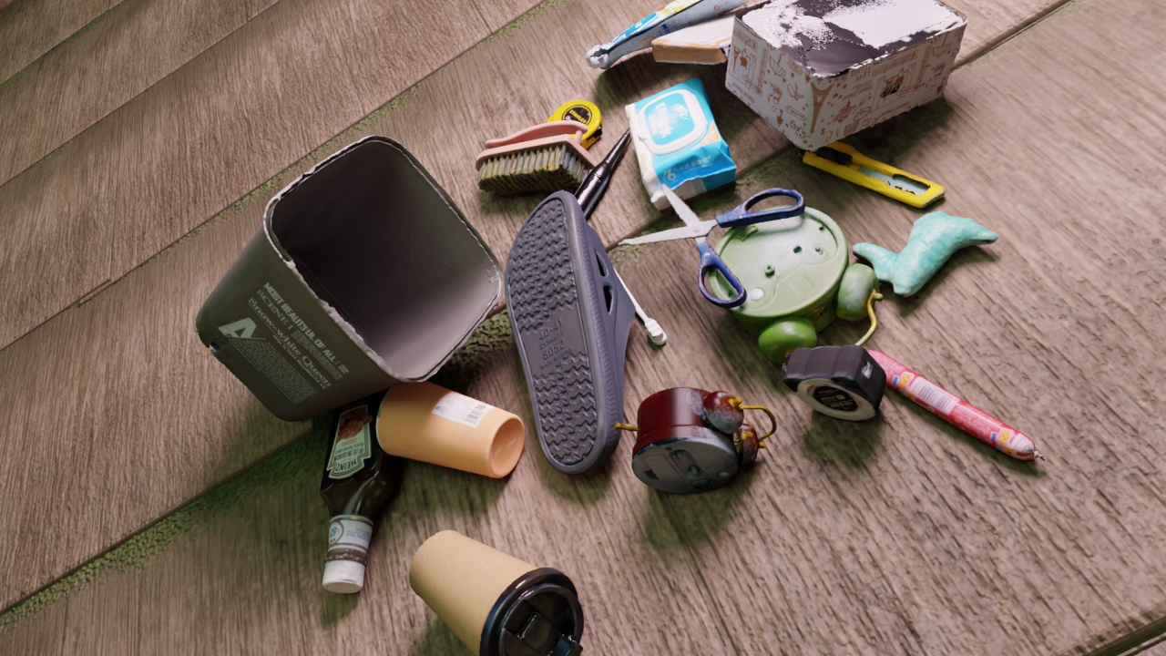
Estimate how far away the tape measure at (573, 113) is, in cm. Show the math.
Edges: (558, 107), (600, 137)
Real size across the line of sight ~ 6.0 cm
Apparent size = sqrt((600 - 558)**2 + (137 - 107)**2) = 52 px
Focal length ~ 840 px
Distance from the camera = focal length * real size / apparent size = 840 * 6.0 / 52 = 96.9 cm
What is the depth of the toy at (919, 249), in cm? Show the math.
Edges: (879, 280), (994, 231)
Real size across the line of sight ~ 10.4 cm
Apparent size = sqrt((994 - 879)**2 + (280 - 231)**2) = 125 px
Distance from the camera = focal length * real size / apparent size = 840 * 10.4 / 125 = 69.9 cm
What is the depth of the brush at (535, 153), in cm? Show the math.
Edges: (478, 178), (595, 161)
Real size across the line of sight ~ 13.3 cm
Apparent size = sqrt((595 - 478)**2 + (178 - 161)**2) = 118 px
Distance from the camera = focal length * real size / apparent size = 840 * 13.3 / 118 = 94.7 cm
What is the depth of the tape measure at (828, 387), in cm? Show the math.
Edges: (784, 382), (886, 382)
Real size across the line of sight ~ 7.8 cm
Apparent size = 886 - 784 = 102 px
Distance from the camera = focal length * real size / apparent size = 840 * 7.8 / 102 = 64.2 cm
